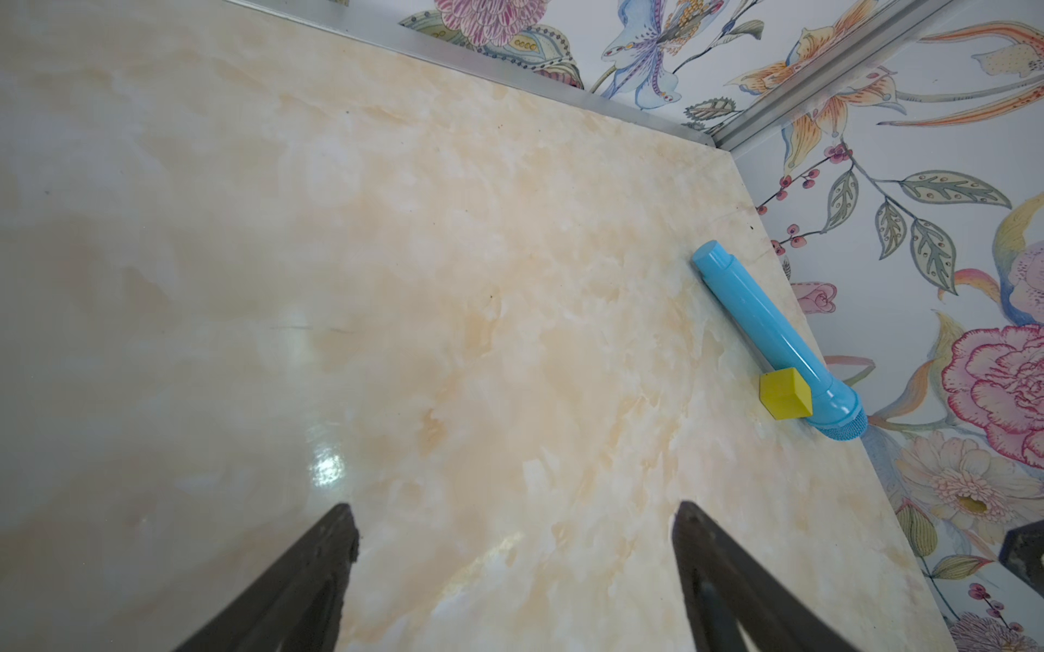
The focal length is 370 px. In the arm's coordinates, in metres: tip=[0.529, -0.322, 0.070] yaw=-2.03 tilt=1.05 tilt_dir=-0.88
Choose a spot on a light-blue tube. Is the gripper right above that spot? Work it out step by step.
Light-blue tube: at (758, 321)
Going straight down, the gripper lands at: (427, 518)
Gap right in the image ≈ 0.288 m
Gap up in the image ≈ 0.144 m
Image right, in the arm's axes = (cos(yaw), sin(yaw)) = (cos(-2.03), sin(-2.03)) = (-0.443, -0.896)
Image up, in the arm's axes = (-sin(yaw), cos(yaw)) = (0.896, -0.443)
Move = gap right * image right + gap up * image up = 0.288 * (-0.443, -0.896) + 0.144 * (0.896, -0.443) = (0.001, -0.322) m
Target = tip + move = (0.529, -0.322) + (0.001, -0.322) = (0.530, -0.644) m
Length of the move = sqrt(0.001^2 + (-0.322)^2) = 0.322 m
Lined up (within 0.02 m)? 0.322 >= 0.02, so no
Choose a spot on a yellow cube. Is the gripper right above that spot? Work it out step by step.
Yellow cube: at (783, 401)
Going straight down, the gripper lands at: (427, 518)
Gap right in the image ≈ 0.317 m
Gap up in the image ≈ 0.082 m
Image right, in the arm's axes = (cos(yaw), sin(yaw)) = (cos(-2.03), sin(-2.03)) = (-0.443, -0.896)
Image up, in the arm's axes = (-sin(yaw), cos(yaw)) = (0.896, -0.443)
Move = gap right * image right + gap up * image up = 0.317 * (-0.443, -0.896) + 0.082 * (0.896, -0.443) = (-0.067, -0.320) m
Target = tip + move = (0.529, -0.322) + (-0.067, -0.320) = (0.462, -0.642) m
Length of the move = sqrt((-0.067)^2 + (-0.320)^2) = 0.327 m
Lined up (within 0.02 m)? 0.327 >= 0.02, so no
